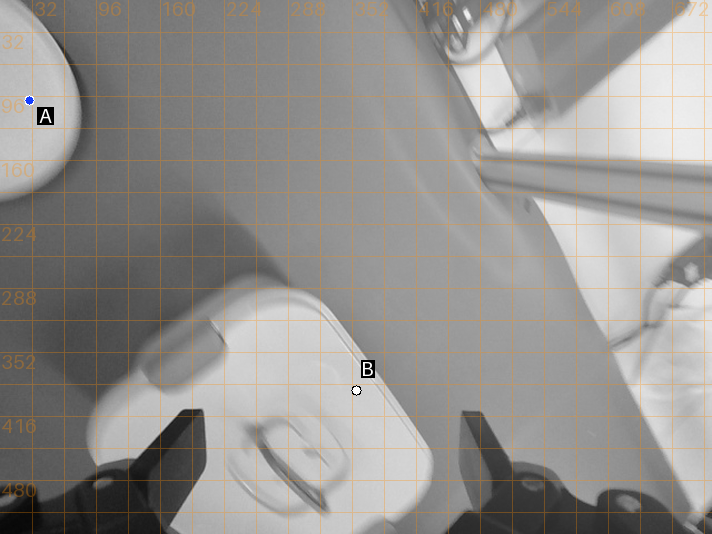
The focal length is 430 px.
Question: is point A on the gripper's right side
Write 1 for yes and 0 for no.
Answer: 0

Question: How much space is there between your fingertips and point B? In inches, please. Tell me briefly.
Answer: 10.5 inches away.

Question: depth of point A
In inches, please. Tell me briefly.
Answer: Roughly 15.2 inches from the viewpoint.

